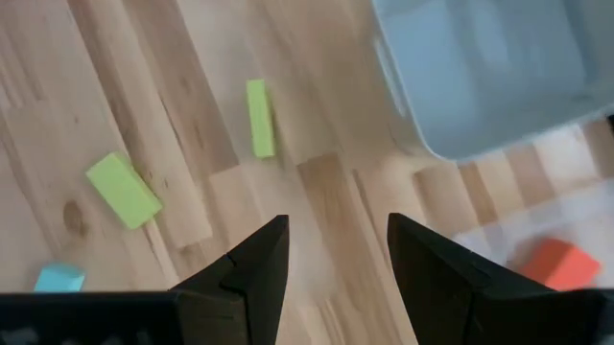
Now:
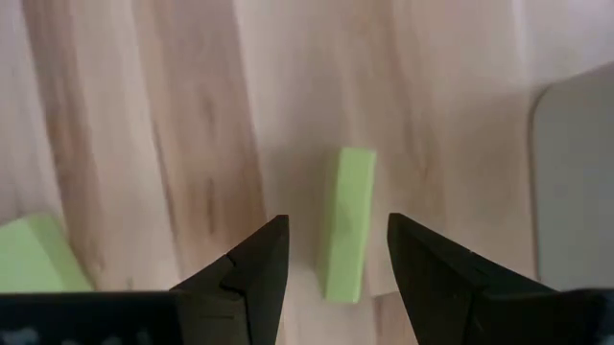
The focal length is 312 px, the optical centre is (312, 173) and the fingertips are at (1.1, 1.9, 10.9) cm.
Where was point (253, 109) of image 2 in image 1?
[207, 77]
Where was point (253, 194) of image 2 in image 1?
[217, 119]
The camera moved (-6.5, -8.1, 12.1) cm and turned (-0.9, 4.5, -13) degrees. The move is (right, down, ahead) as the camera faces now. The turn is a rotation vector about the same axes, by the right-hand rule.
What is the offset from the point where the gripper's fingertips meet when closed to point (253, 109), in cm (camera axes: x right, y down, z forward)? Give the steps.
In image 1: (207, 77)
Lens distortion: small
With the camera's turn undone = (207, 77) rotated by (0.9, -4.5, 13) degrees = (204, 44)
Shift in y = 44 − 109 = -65 px
Pixels from centre = 44 − 173 = -129 px
Depth = (focal length × move down − pixels from centre × move ahead) ÷ shift = (312 × (-8.1) − (-129) × 12.1) ÷ (-65) = (-2527.2 − (-1560.9)) ÷ (-65) = -966.3 ÷ (-65) = 14.9 cm
Right of the camera = (x − centre x) × depth ÷ focal length = (253 − 312) × 14.9 ÷ 312 = -2.8 cm
Down from the camera = (y − centre y) × depth ÷ focal length = (109 − 173) × 14.9 ÷ 312 = -3.1 cm
From the fingertips = (right, down, depth) − fingertips = (-2.8, -3.1, 14.9) − (1.1, 1.9, 10.9) = (-3.9, -5.0, 4.0) cm
Between the fingers? no
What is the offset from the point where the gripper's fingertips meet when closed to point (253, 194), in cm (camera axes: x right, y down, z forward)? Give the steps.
In image 1: (217, 119)
Lens distortion: small
With the camera's turn undone = (217, 119) rotated by (0.9, -4.5, 13) degrees = (205, 89)
Shift in y = 89 − 194 = -105 px
Pixels from centre = 89 − 173 = -84 px
Depth = (focal length × move down − pixels from centre × move ahead) ÷ shift = (312 × (-8.1) − (-84) × 12.1) ÷ (-105) = (-2527.2 − (-1016.4)) ÷ (-105) = -1510.8 ÷ (-105) = 14.4 cm
Right of the camera = (x − centre x) × depth ÷ focal length = (253 − 312) × 14.4 ÷ 312 = -2.7 cm
Down from the camera = (y − centre y) × depth ÷ focal length = (194 − 173) × 14.4 ÷ 312 = 1.0 cm
From the fingertips = (right, down, depth) − fingertips = (-2.7, 1.0, 14.4) − (1.1, 1.9, 10.9) = (-3.8, -0.9, 3.5) cm
Between the fingers? no
